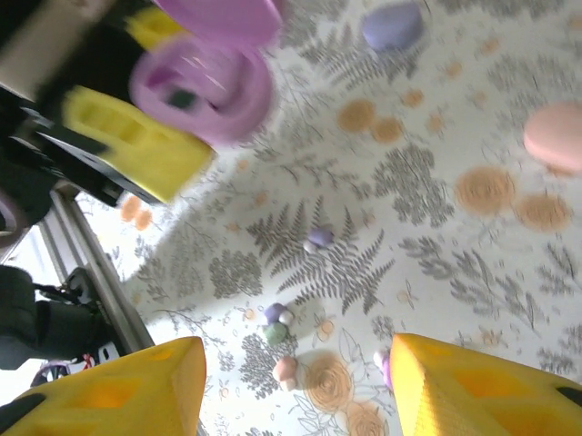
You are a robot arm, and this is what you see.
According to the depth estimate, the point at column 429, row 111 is 32.5cm from the camera.
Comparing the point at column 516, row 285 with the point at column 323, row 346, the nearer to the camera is the point at column 516, row 285.
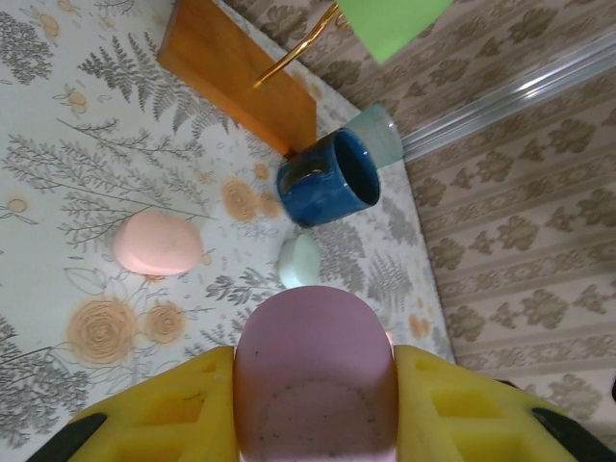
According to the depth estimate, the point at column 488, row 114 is 74.9cm from the camera.
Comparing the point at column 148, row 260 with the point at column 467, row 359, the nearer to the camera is the point at column 148, row 260.
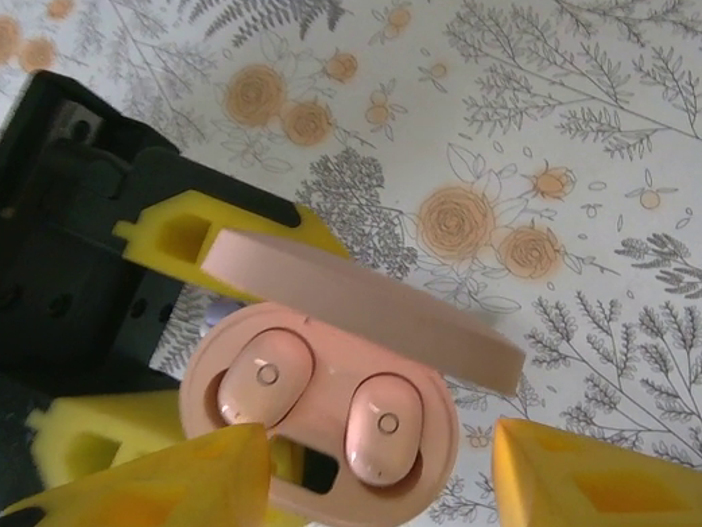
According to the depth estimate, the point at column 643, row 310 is 25.0cm from the camera.
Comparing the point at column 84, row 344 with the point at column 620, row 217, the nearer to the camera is the point at column 84, row 344.
